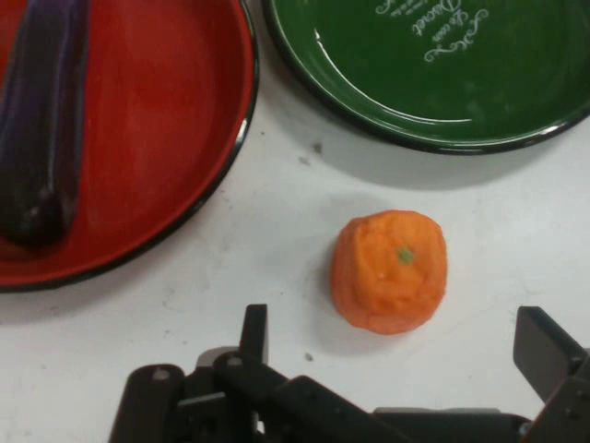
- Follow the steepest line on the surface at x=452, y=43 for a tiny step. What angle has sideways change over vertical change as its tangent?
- about 90°
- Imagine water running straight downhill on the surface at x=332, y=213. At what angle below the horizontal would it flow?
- about 0°
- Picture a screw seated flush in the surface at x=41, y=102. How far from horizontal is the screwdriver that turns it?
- about 80°
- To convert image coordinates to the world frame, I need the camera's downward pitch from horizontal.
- about 73°
